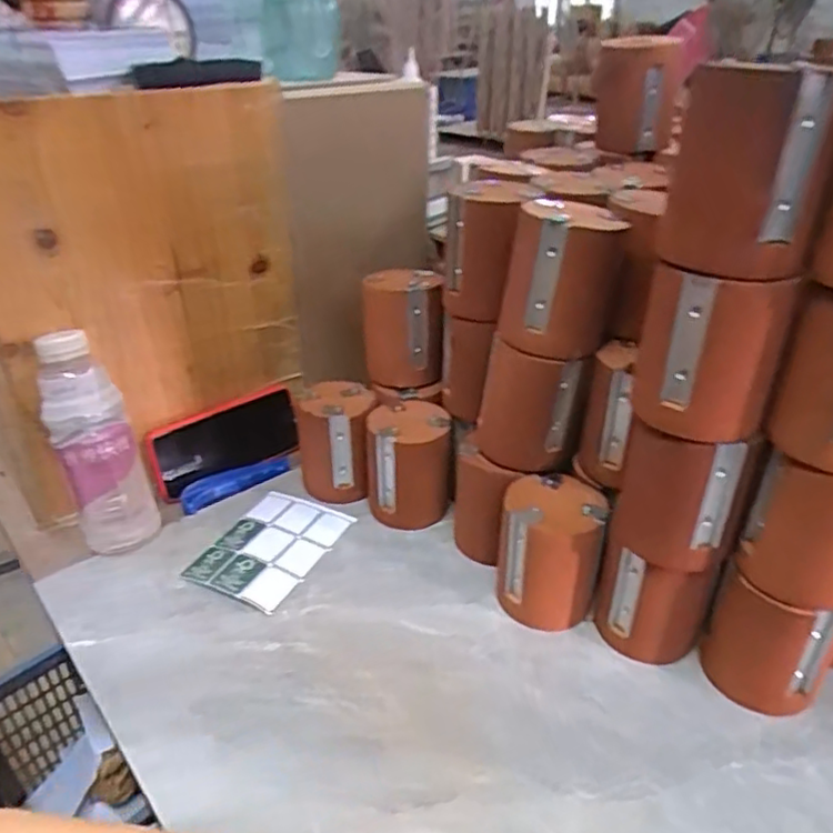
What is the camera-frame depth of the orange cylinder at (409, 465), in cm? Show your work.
Edges: (408, 400), (411, 531)
Physical size parallel to the image plane: about 12.6 cm
Size in pixels = sqrt((411 - 408)^2 + (531 - 400)^2) = 131 px
Focal length: about 680 px
Depth = focal length * physical size / size in pixels = 680 * 12.6 / 131 = 65.4 cm
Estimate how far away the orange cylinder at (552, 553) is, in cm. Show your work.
Edges: (552, 474), (552, 631)
Physical size parallel to the image plane: about 12.7 cm
Size in pixels = 631 - 474 = 157 px
Depth = focal length * physical size / size in pixels = 680 * 12.7 / 157 = 55.0 cm
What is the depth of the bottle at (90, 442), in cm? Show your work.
Edges: (53, 332), (133, 548)
Physical size parallel to the image plane: about 20.3 cm
Size in pixels = sqrt((133 - 53)^2 + (548 - 332)^2) = 230 px
Depth = focal length * physical size / size in pixels = 680 * 20.3 / 230 = 60.0 cm
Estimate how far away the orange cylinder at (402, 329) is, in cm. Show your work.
Edges: (402, 269), (402, 390)
Physical size parallel to the image plane: about 12.3 cm
Size in pixels = 390 - 269 = 121 px
Depth = focal length * physical size / size in pixels = 680 * 12.3 / 121 = 69.1 cm
